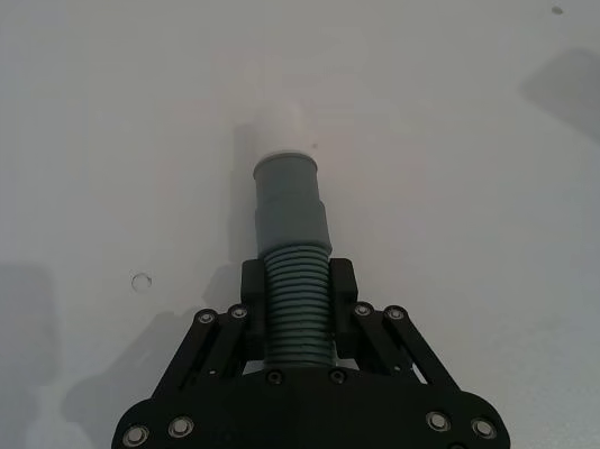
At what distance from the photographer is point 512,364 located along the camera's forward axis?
6.58 inches

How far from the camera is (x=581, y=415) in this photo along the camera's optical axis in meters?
0.16

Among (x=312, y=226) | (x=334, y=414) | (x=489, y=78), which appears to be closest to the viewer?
(x=334, y=414)

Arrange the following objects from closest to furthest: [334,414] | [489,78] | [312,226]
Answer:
[334,414], [312,226], [489,78]

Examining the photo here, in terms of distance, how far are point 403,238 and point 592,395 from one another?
0.09m

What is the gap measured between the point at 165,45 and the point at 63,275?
0.14 m

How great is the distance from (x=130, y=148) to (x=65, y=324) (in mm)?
90

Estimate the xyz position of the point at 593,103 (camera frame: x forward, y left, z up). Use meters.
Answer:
(0.225, -0.146, 0.060)

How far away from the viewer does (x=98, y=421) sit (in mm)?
166

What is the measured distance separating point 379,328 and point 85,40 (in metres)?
0.24

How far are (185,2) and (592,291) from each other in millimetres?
258

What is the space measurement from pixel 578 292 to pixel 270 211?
0.418 ft

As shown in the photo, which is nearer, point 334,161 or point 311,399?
point 311,399

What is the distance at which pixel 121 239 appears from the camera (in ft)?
0.65

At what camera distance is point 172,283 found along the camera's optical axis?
191 millimetres

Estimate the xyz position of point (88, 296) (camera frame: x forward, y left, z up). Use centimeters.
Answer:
(18.7, 9.2, -3.1)

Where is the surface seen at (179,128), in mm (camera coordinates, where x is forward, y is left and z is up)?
(224, 62, 49)

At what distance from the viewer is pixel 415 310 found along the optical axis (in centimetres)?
17.7

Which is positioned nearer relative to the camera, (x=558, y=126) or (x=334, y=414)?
(x=334, y=414)

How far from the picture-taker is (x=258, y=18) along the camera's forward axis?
0.820ft

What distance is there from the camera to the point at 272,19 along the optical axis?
0.816 feet

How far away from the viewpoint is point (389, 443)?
0.09m

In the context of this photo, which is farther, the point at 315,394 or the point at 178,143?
the point at 178,143
